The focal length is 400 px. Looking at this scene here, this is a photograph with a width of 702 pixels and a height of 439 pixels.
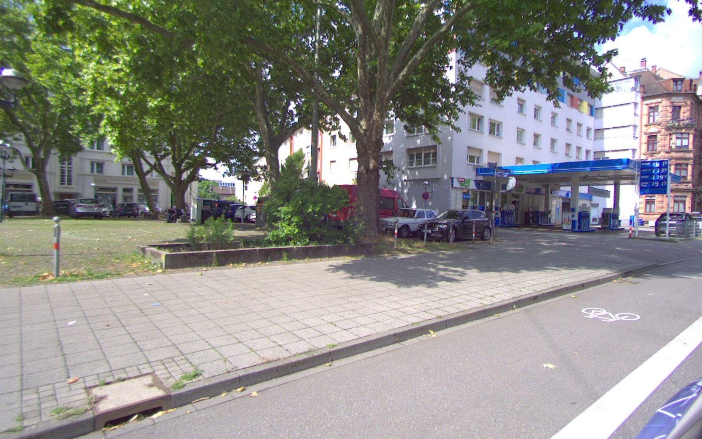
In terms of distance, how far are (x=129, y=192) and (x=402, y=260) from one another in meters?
54.6

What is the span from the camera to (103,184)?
52.2m

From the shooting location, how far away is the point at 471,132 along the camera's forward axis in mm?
32957

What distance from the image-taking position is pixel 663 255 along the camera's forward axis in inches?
586

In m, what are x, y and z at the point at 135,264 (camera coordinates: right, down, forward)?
(-4.38, 0.89, 8.07)

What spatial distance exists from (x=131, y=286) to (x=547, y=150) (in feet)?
145

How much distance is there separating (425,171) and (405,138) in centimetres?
374

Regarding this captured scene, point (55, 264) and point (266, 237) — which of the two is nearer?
point (55, 264)

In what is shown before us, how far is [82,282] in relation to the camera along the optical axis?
21.4 feet

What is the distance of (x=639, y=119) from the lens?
48.5 m

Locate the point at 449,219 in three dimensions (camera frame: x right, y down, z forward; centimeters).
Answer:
(430, -2, 1716)

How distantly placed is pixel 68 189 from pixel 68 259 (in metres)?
51.2

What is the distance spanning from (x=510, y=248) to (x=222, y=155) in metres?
26.6

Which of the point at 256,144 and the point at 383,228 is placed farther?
the point at 256,144

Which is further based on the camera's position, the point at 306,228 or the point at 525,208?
the point at 525,208

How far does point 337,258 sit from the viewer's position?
401 inches

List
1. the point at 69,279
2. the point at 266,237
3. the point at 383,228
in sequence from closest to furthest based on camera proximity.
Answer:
the point at 69,279 → the point at 266,237 → the point at 383,228

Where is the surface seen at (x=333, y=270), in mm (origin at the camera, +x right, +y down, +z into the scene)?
(-367, 1062, 8545)

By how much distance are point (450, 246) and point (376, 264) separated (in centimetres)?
545

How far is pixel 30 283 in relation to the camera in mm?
6251

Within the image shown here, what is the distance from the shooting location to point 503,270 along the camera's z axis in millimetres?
9639

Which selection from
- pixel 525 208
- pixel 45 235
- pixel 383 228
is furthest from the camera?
pixel 525 208

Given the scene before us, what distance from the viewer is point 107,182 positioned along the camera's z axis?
52442 mm
